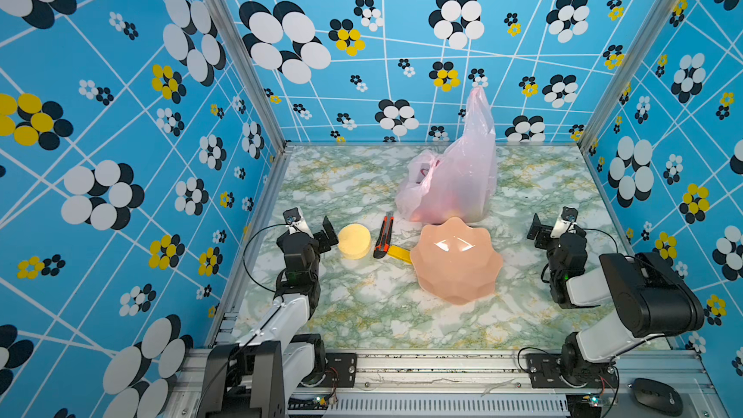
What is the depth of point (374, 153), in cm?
120.5
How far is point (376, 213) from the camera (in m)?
1.04
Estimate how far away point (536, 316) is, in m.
0.83
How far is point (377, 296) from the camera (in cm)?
87.0
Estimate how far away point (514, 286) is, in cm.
88.3
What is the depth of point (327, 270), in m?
0.92
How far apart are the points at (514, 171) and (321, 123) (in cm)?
73.5
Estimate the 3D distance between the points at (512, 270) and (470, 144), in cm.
38.6
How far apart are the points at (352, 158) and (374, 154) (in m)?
0.08
